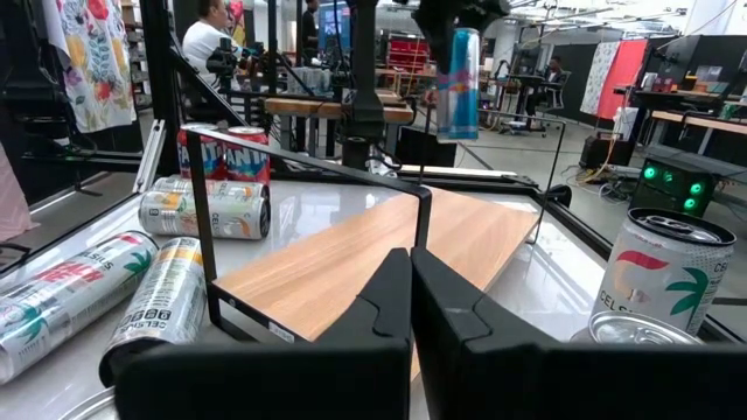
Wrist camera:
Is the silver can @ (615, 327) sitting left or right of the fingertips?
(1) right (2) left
1
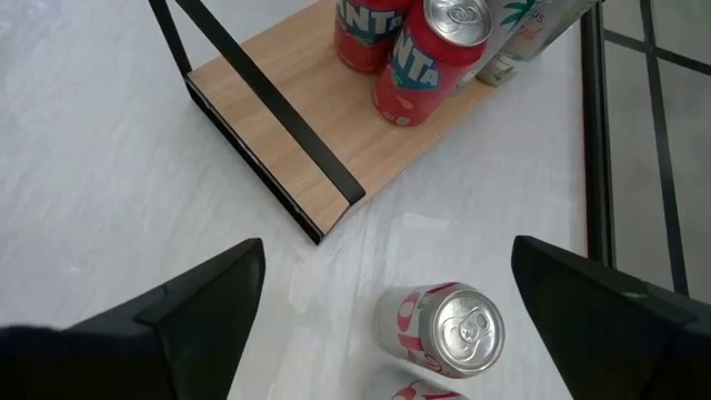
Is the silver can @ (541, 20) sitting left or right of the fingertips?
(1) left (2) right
2
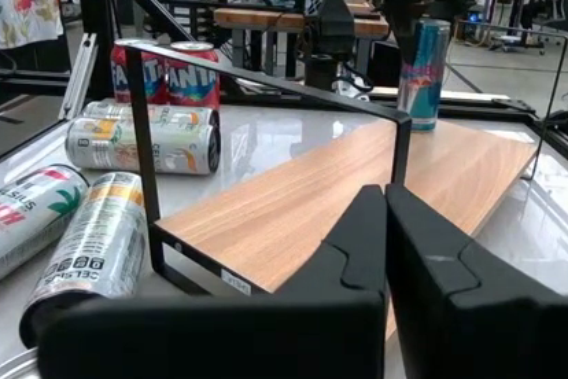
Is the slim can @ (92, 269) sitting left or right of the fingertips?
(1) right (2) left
2
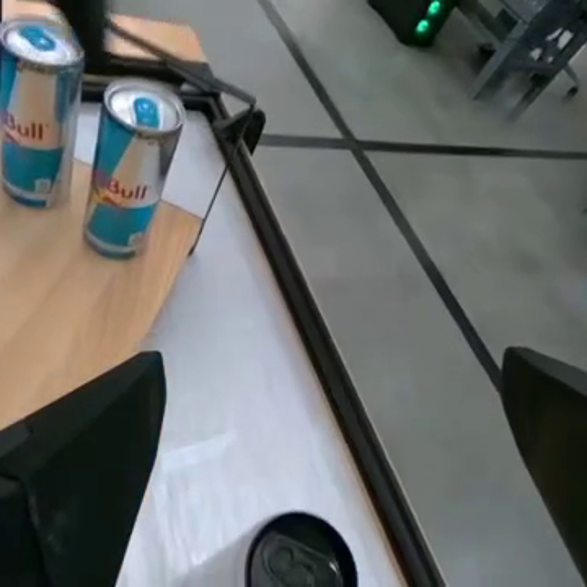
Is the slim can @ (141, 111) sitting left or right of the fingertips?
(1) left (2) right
1
